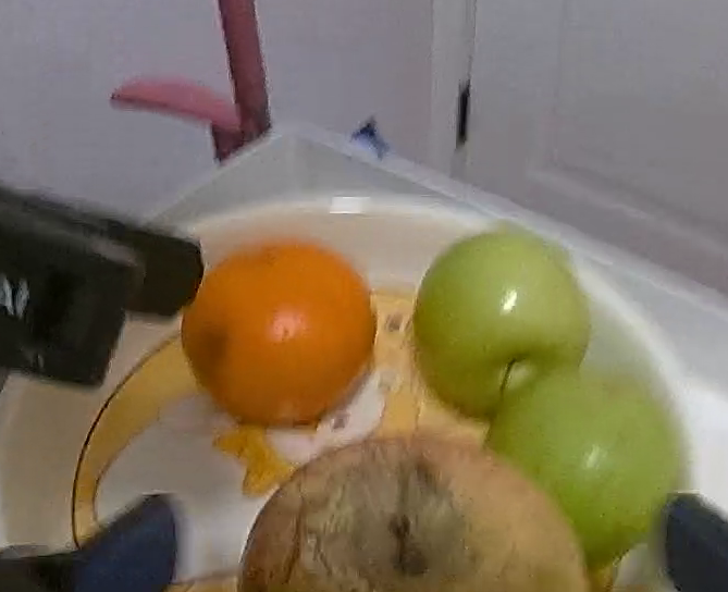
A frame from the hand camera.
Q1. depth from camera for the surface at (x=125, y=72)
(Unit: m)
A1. Around 0.820 m

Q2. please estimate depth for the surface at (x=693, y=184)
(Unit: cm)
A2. Around 116.1 cm

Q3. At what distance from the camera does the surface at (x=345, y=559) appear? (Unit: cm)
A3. Around 14.8 cm

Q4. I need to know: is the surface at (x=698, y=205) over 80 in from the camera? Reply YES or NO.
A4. NO

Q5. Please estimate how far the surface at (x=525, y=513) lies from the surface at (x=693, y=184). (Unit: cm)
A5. Around 113.3 cm

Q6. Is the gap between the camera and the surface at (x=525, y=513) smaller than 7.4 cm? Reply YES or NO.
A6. NO

